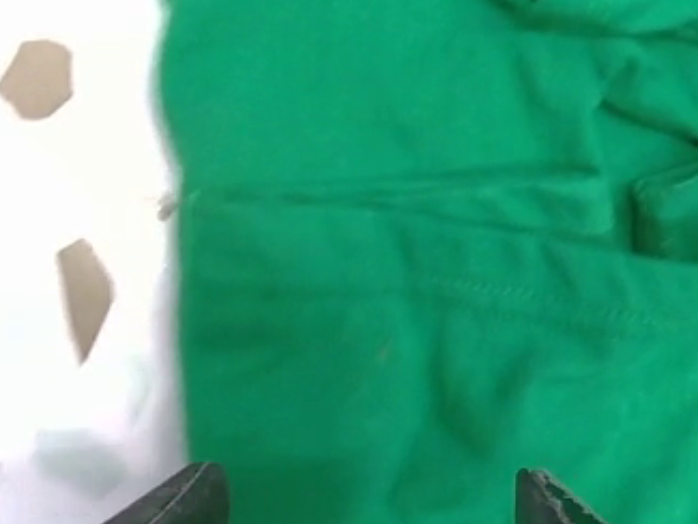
If you stretched a string from pixel (205, 426) straight to pixel (563, 497), how long would it be? (in centimetres)
8.7 centimeters
Tell me the distance between pixel (295, 413) and pixel (168, 467). (in centimetres)
3.1 centimeters
Pixel (555, 172) is how far from the camera? (in centimetres)
21.0 centimeters
Now find how far pixel (357, 394) is from pixel (428, 452). (in centimetres)
2.3 centimeters
Tell me if pixel (357, 394) is nearer to the camera than 12 centimeters. True or false?
False
